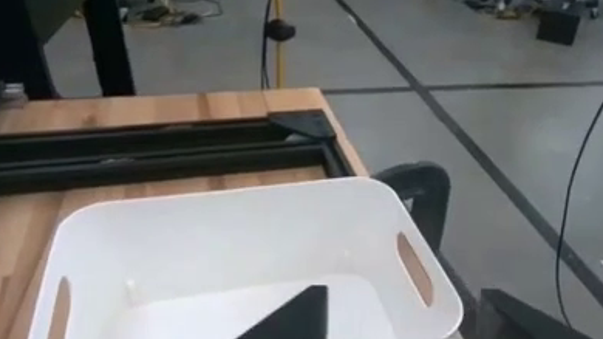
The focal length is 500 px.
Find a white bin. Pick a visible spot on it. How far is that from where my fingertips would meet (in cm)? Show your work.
Where the fingertips would meet: pixel (414, 298), depth: about 10.9 cm
White bin: pixel (178, 265), depth: about 31.4 cm
Forward = object depth - fingertip depth = 31.4 - 10.9 = 20.5 cm
Right of the fingertips: about -12.8 cm
Down from the fingertips: about 1.5 cm
Total distance = sqrt(forward^2 + right^2 + down^2) = sqrt(20.5^2 + (-12.8)^2 + 1.5^2) = 24.2 cm
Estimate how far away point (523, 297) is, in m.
1.543
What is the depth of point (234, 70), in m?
2.564
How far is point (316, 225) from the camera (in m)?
0.328
